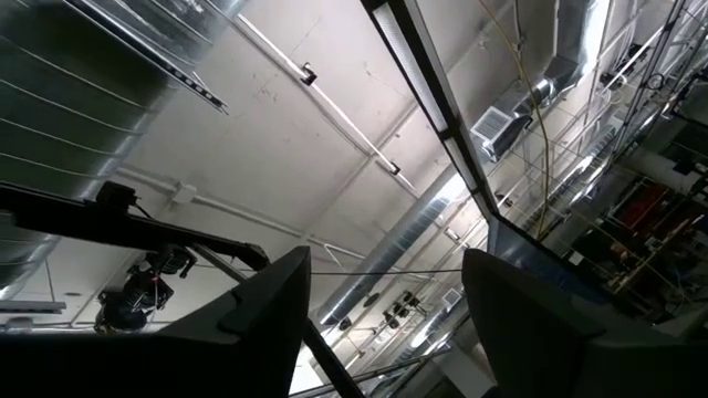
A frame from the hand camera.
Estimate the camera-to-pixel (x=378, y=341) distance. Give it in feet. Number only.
18.7
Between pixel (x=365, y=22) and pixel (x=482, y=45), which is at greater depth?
pixel (x=482, y=45)
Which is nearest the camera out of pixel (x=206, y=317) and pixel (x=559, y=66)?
pixel (x=206, y=317)
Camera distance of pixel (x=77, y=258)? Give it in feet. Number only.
7.3
